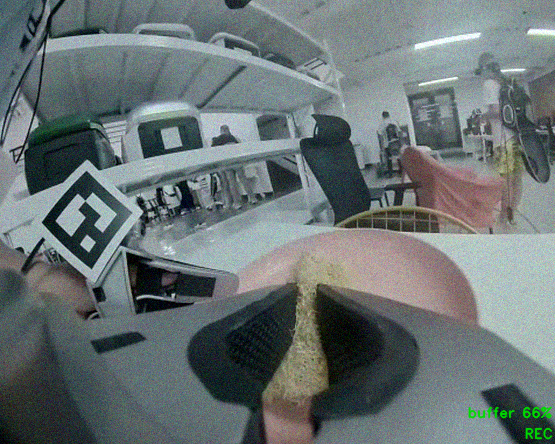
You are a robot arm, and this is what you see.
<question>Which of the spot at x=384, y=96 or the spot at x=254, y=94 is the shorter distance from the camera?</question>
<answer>That would be the spot at x=254, y=94.</answer>
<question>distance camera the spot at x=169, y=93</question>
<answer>It's about 29.3 inches away.</answer>
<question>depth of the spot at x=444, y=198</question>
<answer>Roughly 32.8 inches from the viewpoint.</answer>
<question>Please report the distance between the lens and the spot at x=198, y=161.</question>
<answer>Around 20.9 inches.</answer>
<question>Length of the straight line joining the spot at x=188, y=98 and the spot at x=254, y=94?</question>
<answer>approx 17.0 inches</answer>
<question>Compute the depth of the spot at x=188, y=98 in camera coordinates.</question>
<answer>Approximately 34.2 inches.</answer>
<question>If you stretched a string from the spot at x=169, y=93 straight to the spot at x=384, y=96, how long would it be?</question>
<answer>Estimated: 197.6 inches.</answer>
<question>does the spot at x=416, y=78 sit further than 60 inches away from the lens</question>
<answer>Yes.</answer>
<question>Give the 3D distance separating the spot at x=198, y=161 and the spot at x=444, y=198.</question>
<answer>Roughly 54.0 inches.</answer>
